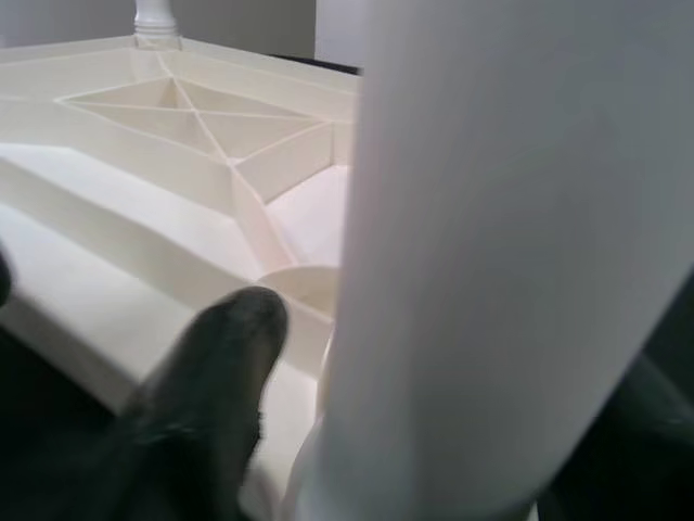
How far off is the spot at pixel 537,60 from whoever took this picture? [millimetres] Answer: ~41 millimetres
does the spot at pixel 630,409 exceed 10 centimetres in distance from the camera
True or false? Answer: false
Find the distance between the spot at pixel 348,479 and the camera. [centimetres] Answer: ~6.6 centimetres
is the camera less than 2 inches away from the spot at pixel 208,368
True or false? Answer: false
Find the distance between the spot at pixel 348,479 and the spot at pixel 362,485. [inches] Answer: ~0.1 inches
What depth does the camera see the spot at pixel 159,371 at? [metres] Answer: ~0.064 metres
